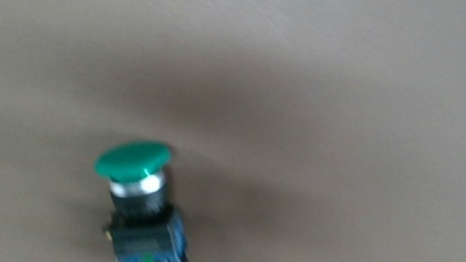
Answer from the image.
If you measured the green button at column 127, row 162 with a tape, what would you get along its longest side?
approx. 3.8 centimeters
